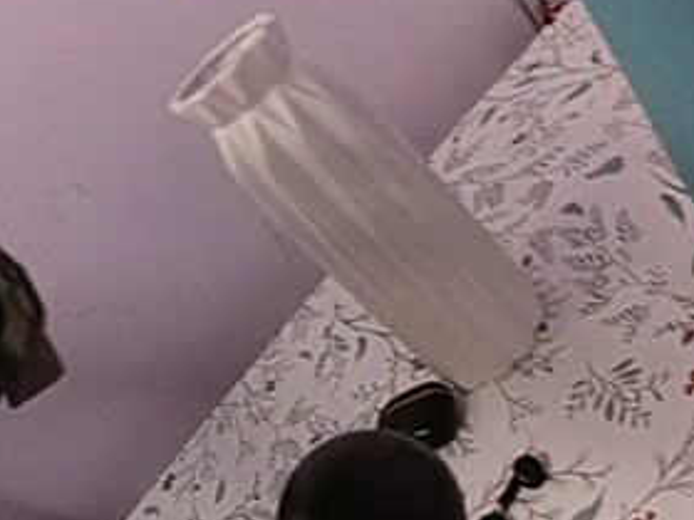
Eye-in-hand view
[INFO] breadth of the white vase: 78 mm
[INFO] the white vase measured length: 246 mm
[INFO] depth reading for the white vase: 404 mm
